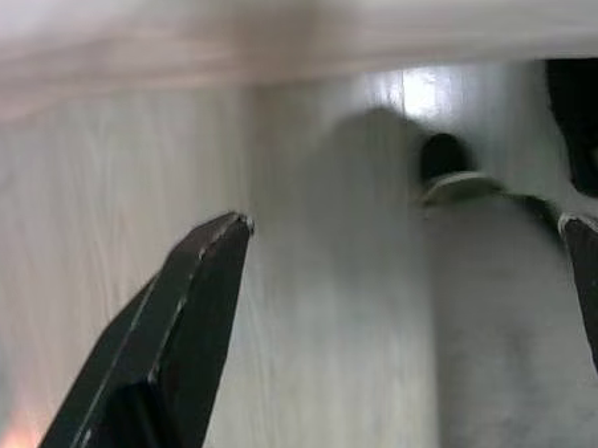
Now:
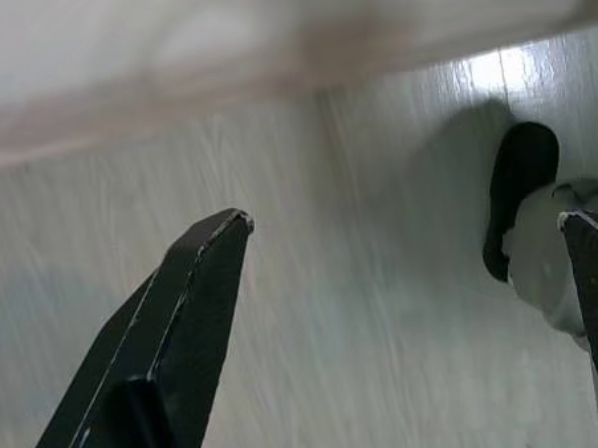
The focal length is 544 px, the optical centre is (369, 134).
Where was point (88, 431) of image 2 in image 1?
on the gripper
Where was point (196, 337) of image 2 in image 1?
on the gripper
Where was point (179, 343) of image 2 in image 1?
on the gripper
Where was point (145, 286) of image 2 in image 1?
on the gripper
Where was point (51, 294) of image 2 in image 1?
out of view
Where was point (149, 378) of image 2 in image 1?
on the gripper
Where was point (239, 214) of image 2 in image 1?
on the gripper
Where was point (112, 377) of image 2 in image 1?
on the gripper
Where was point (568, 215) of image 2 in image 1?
on the gripper
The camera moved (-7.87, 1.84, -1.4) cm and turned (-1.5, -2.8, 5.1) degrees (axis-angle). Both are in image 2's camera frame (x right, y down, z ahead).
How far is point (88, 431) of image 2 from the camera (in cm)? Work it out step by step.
Same point in image 1: it moves with the camera, so can't triangulate
Depth ≈ 6.6 cm
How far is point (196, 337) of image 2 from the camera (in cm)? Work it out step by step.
Same point in image 1: it moves with the camera, so can't triangulate
Depth ≈ 8.2 cm
